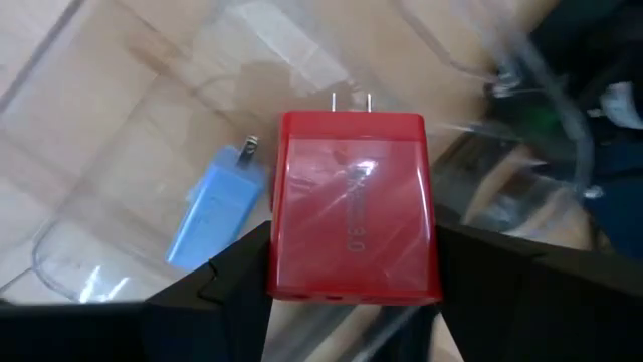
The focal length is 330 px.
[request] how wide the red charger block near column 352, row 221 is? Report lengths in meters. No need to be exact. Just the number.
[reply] 0.04
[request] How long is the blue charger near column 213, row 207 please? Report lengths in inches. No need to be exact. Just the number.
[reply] 3
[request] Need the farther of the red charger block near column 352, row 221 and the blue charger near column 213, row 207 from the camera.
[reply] blue charger
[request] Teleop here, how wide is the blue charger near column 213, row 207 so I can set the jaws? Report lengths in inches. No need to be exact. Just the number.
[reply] 1
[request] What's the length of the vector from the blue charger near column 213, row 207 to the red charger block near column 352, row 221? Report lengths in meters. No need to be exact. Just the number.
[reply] 0.09
